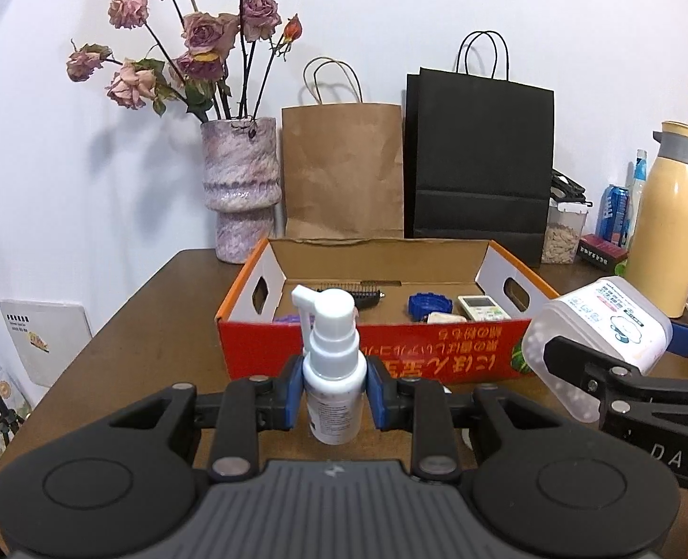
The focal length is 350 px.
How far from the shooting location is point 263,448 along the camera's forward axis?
0.237m

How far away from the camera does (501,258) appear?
44.5 cm

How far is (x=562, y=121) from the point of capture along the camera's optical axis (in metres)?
0.585

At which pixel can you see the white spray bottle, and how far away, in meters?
[333, 368], 0.123 meters

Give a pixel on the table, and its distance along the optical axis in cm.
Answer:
(149, 321), 39.5 cm

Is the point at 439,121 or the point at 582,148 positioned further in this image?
the point at 582,148

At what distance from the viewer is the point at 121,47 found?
493mm

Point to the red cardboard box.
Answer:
(376, 349)

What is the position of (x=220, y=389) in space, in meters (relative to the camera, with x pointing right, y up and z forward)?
(-0.111, -0.100, 0.294)

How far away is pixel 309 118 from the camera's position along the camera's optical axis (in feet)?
1.796

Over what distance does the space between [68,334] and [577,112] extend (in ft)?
4.537

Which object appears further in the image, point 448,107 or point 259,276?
point 448,107

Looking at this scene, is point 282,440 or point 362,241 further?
point 362,241

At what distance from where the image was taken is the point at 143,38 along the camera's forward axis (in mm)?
492

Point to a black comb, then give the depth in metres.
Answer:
(366, 292), 0.441 metres

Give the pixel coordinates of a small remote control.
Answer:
(482, 307)

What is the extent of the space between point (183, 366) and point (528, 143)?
1.954 ft

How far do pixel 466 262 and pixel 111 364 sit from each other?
0.481 meters

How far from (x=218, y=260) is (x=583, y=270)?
2.276 ft

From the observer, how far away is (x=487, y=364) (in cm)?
29.7

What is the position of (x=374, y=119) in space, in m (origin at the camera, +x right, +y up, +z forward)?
(0.052, 0.264, 0.538)

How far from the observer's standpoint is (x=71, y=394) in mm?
257
